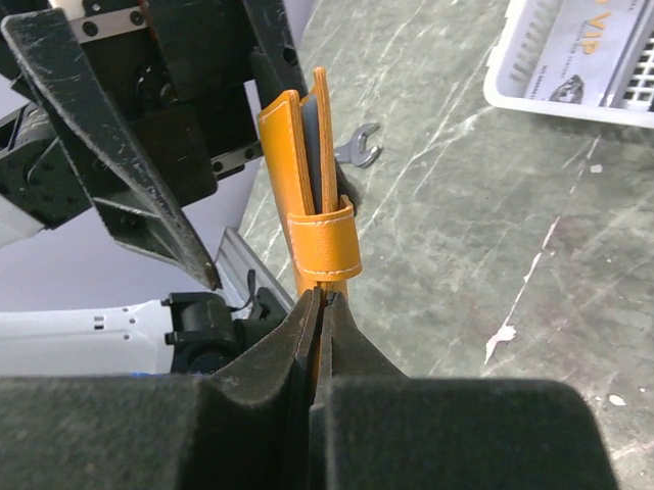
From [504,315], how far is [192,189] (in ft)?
0.758

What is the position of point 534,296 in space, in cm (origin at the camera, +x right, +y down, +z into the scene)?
(14.4, 3.6, 30.1)

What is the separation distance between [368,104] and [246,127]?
0.930 feet

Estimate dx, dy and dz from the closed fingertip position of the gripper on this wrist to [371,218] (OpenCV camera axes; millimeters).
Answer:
(48, -45, 315)

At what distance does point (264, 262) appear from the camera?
2.146ft

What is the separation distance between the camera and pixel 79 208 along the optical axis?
299mm

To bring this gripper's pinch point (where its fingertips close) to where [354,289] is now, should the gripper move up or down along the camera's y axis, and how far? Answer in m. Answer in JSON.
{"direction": "down", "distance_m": 0.029}

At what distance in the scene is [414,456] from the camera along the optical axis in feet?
0.096

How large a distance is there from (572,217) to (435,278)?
0.123 metres

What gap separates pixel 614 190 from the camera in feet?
0.880

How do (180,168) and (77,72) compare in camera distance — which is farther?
(180,168)

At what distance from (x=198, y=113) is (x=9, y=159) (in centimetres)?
13.3

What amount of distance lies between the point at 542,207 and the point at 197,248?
0.803 ft

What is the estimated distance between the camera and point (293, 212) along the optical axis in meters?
0.149

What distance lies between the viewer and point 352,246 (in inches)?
5.57

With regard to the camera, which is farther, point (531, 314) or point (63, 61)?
point (531, 314)

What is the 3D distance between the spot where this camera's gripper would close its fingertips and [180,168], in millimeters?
120

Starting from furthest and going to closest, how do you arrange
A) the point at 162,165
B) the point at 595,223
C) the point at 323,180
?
the point at 595,223
the point at 162,165
the point at 323,180

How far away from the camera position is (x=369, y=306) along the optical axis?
1.456 ft

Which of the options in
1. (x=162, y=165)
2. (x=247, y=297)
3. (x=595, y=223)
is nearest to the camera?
(x=162, y=165)

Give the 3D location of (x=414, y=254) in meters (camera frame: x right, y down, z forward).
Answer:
(0.080, 0.009, 0.404)

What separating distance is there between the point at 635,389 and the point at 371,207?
28.5 cm

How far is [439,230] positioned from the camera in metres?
0.383

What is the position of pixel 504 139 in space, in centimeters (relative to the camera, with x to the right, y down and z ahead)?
(13.9, -8.3, 34.2)

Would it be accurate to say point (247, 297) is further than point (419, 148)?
Yes

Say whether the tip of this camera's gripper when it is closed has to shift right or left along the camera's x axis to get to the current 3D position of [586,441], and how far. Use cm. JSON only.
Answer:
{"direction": "right", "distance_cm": 1.9}

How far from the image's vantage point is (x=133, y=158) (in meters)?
0.175
